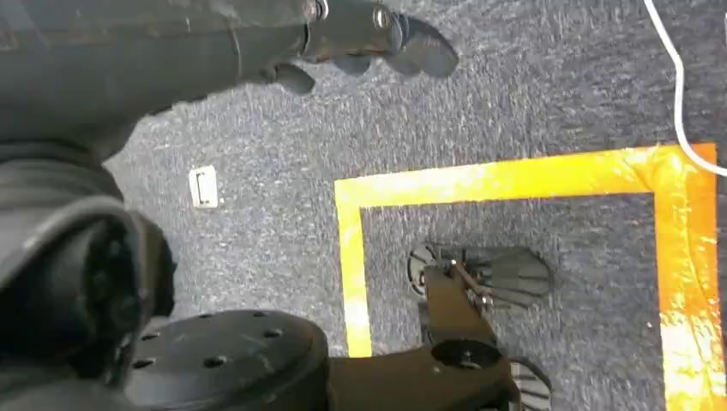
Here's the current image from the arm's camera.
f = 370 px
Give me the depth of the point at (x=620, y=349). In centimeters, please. 52.9 centimeters
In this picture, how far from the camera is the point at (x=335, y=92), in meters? 0.782 meters
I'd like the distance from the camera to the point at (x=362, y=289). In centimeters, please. 77.6 centimeters
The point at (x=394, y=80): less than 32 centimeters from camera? no
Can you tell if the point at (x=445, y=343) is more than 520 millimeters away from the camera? no
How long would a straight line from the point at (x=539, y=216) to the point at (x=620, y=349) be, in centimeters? 22.2 centimeters
